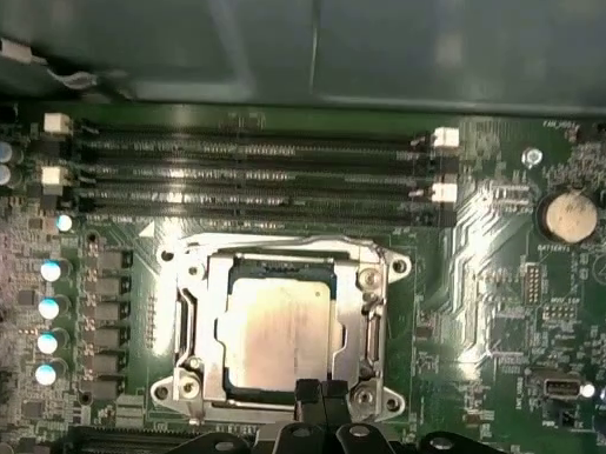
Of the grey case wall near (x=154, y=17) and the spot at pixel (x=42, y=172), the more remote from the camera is the spot at pixel (x=42, y=172).
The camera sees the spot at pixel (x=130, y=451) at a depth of 18.7 centimeters.
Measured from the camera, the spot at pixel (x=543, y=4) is 10.5 centimeters away.
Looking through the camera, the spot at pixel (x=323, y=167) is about 18.9 centimeters away.
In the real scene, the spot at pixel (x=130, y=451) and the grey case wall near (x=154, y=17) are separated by 16.3 centimeters, point to point.
